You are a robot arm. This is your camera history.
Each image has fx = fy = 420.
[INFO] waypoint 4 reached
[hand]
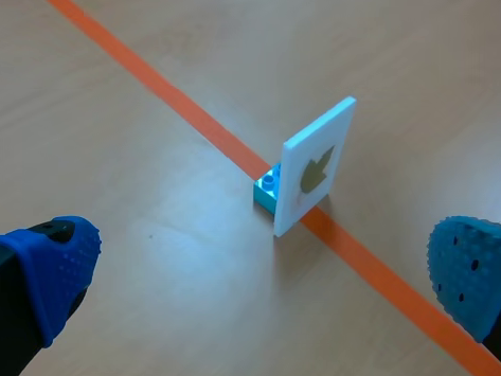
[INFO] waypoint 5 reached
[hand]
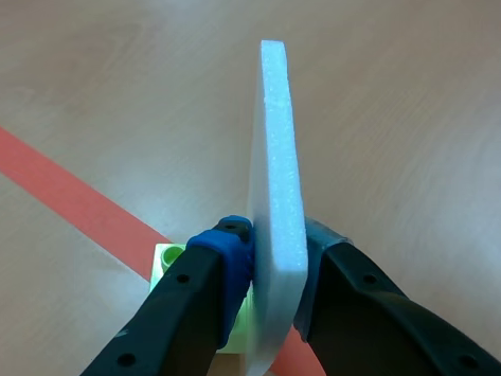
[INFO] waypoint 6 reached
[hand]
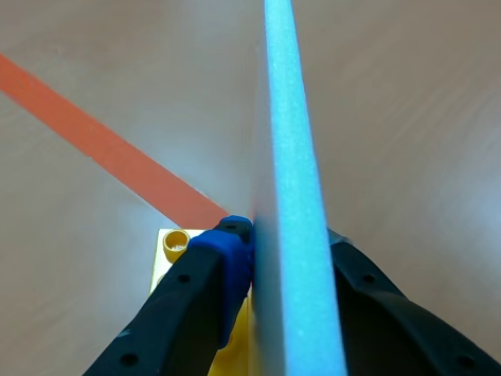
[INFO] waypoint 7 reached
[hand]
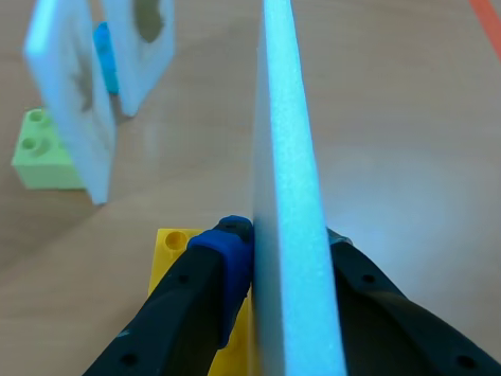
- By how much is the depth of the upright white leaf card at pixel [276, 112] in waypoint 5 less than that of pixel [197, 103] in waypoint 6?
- 0.126 m
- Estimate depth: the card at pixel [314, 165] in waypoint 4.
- Approx. 0.262 m
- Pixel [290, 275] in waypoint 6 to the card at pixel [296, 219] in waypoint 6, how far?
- Approx. 0.011 m
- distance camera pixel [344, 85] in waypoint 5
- Approx. 0.237 m
